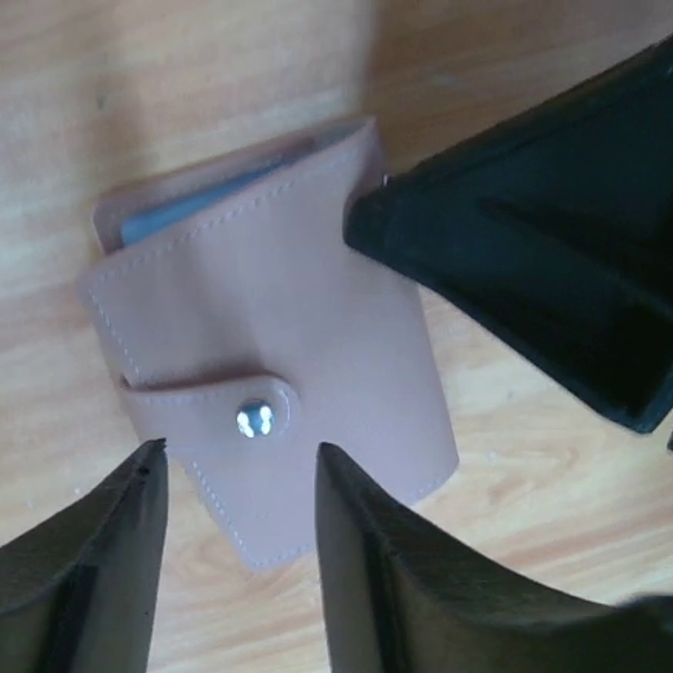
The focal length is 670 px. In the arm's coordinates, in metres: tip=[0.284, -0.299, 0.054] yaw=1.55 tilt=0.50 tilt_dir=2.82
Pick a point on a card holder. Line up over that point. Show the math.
Card holder: pixel (264, 334)
Going straight down, the gripper lands at: (223, 401)
Gap right in the picture ≈ 0.011 m
Gap up in the picture ≈ 0.017 m
Picture right, in the arm's axes = (cos(yaw), sin(yaw)) = (cos(1.55), sin(1.55)) = (0.021, 1.000)
Picture up, in the arm's axes = (-sin(yaw), cos(yaw)) = (-1.000, 0.021)
Move = gap right * picture right + gap up * picture up = 0.011 * (0.021, 1.000) + 0.017 * (-1.000, 0.021) = (-0.017, 0.011) m
New position = tip + move = (0.284, -0.299) + (-0.017, 0.011) = (0.267, -0.288) m
Length of the move = sqrt((-0.017)^2 + 0.011^2) = 0.02025 m
Already lined up (within 0.02 m)? 0.02025 >= 0.02, so no
